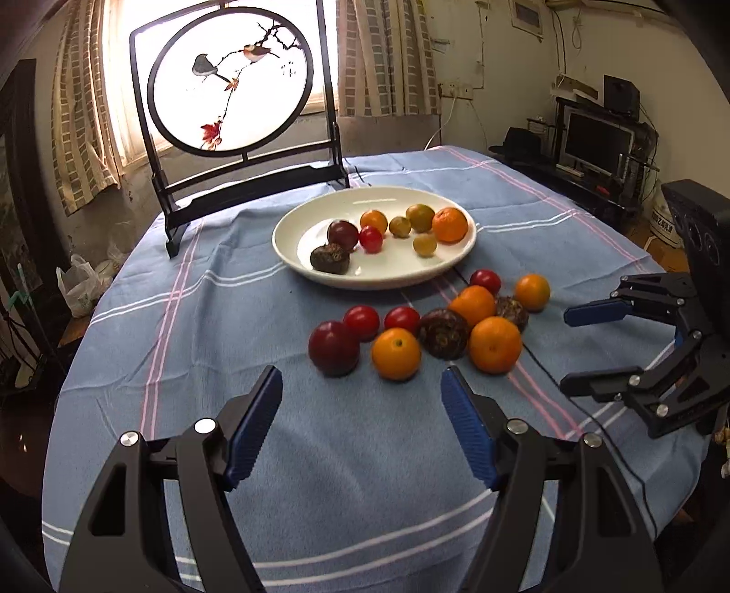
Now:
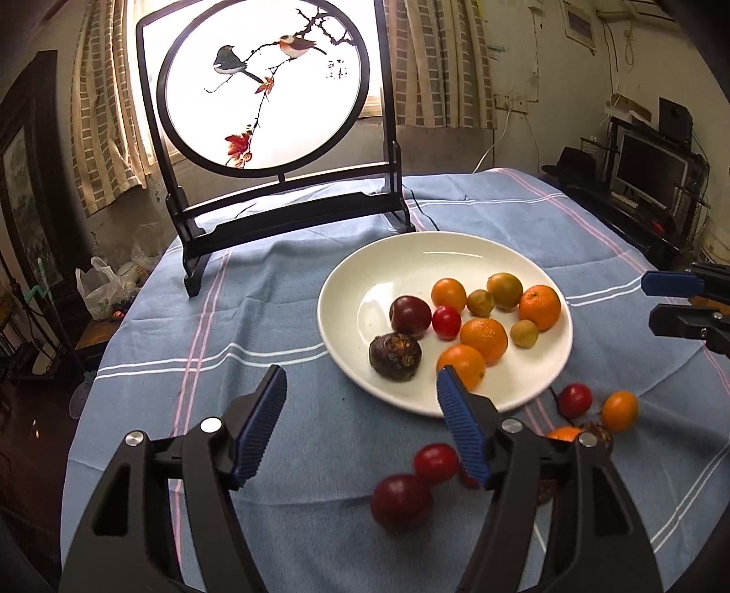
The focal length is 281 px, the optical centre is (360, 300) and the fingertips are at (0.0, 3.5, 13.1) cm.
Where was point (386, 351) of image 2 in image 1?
[320, 253]
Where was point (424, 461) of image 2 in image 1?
[351, 316]
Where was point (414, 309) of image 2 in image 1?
[344, 228]
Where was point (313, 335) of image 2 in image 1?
[271, 261]
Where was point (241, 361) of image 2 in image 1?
[214, 282]
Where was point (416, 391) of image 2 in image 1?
[347, 278]
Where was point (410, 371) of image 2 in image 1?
[339, 264]
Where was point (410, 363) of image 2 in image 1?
[338, 258]
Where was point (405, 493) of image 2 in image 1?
[334, 333]
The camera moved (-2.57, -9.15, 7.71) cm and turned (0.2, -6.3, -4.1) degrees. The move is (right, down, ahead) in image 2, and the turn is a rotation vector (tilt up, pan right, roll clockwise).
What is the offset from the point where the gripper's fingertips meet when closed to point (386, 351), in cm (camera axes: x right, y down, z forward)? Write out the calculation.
Match in image 1: (320, 253)
Lens distortion: small
Corrected for the turn = (320, 253) rotated by (-0.2, 6.3, 4.1) degrees = (355, 253)
Parallax in y = 253 - 351 = -98 px
Pixels from centre = 253 - 300 = -47 px
Depth = (focal length · move down - pixels from centre · move ahead) / parallax = (281 · (-9.15) - (-47) · 7.71) / (-98) = (-2571.15 - (-362.37)) / (-98) = -2208.78 / (-98) = 22.5 cm
Right of the camera = (x - centre x) · depth / focal length = (386 - 360) · 22.5 / 281 = 2.1 cm
Down from the camera = (y - centre y) · depth / focal length = (351 - 300) · 22.5 / 281 = 4.1 cm
Offset = (right, down, depth) - fingertips = (2.1, 4.1, 22.5) - (0.0, 3.5, 13.1) = (2.1, 0.6, 9.4) cm
Is that point where the fingertips would close? no
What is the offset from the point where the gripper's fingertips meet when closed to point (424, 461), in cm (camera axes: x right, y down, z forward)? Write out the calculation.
Match in image 1: (351, 316)
Lens distortion: too large to triangulate
Depth by eye ≈ 15.9 cm
Right of the camera ≈ 4.1 cm
Down from the camera ≈ 10.6 cm
Offset = (right, down, depth) - fingertips = (4.1, 10.6, 15.9) - (0.0, 3.5, 13.1) = (4.1, 7.1, 2.8) cm
Is that point where the fingertips would close? no
